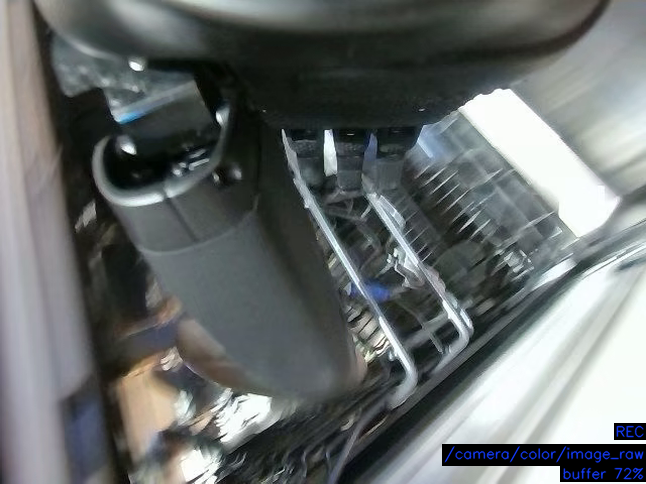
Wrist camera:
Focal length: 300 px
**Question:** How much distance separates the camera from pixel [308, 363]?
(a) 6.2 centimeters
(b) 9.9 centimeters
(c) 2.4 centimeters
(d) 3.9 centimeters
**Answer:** b

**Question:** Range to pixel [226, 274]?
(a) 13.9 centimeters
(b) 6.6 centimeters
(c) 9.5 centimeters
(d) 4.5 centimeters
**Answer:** b

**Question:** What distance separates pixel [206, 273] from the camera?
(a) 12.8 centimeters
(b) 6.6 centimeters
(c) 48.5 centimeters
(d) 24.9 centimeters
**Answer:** b

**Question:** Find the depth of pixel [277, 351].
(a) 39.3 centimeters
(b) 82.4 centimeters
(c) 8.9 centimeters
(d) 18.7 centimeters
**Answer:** c

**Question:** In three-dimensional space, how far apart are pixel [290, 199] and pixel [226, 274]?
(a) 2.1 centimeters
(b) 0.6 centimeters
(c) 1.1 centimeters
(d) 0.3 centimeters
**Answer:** a

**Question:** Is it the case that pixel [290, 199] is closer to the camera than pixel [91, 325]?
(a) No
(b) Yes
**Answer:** b

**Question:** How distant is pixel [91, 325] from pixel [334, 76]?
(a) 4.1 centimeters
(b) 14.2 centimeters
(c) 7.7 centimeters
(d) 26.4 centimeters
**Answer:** b

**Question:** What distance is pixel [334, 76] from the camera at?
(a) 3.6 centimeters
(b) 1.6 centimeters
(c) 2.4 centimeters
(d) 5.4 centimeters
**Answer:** d

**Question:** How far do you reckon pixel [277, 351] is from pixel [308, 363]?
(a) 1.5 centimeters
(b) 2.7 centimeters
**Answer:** a

